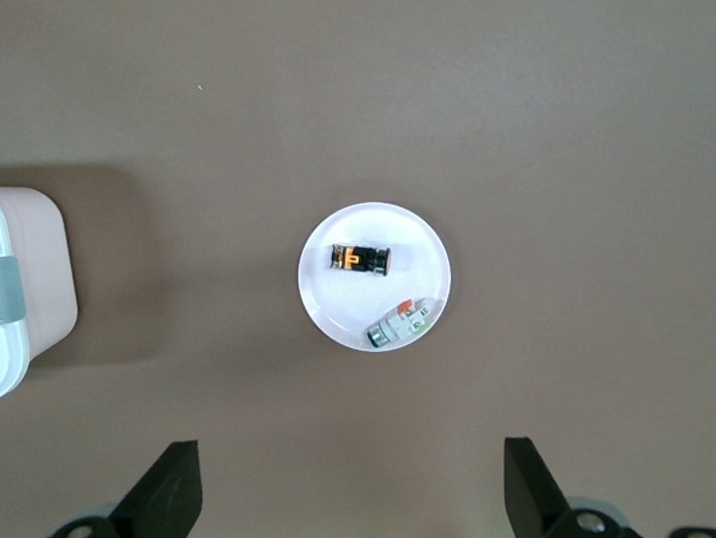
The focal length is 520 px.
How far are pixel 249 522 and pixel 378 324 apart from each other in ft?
1.13

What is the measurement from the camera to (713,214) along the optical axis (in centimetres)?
59.6

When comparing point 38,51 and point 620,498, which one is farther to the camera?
point 620,498

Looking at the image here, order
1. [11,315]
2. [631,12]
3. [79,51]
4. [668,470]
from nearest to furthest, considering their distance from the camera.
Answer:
[11,315]
[631,12]
[79,51]
[668,470]

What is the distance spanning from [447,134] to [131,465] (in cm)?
60.6

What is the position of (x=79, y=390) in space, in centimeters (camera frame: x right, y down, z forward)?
(-36.9, 16.1, 70.8)

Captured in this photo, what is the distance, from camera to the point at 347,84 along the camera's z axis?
603 millimetres

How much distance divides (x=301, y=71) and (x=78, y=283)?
15.35 inches

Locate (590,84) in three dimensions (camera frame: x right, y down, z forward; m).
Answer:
(0.270, -0.213, 0.580)

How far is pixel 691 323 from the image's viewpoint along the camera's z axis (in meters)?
0.62

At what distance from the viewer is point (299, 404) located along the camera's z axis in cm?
68.7

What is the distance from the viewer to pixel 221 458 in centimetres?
71.1

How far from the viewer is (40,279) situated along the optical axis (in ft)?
1.94

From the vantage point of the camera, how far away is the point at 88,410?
71.2 cm

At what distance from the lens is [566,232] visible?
615mm

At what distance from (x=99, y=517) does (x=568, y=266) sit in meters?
0.60

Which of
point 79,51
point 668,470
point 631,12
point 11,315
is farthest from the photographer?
point 668,470

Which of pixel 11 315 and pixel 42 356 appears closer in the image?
pixel 11 315

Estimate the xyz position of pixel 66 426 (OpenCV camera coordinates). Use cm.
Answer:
(-39.3, 21.2, 71.9)

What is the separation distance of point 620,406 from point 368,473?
1.121 feet

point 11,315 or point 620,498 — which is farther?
point 620,498

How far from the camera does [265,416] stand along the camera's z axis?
2.275ft

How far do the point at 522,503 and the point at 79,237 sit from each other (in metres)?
0.67
